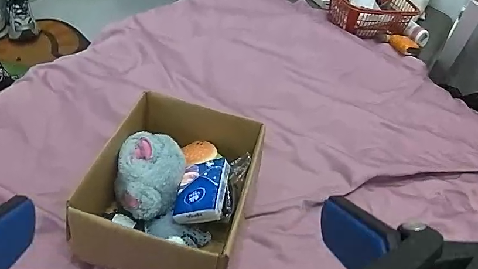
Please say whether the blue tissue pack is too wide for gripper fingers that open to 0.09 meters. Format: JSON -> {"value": false}
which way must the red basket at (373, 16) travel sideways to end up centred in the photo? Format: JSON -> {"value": "left"}
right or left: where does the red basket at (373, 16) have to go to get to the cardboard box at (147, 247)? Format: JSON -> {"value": "left"}
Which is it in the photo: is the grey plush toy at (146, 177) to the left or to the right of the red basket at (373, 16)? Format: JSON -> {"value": "left"}
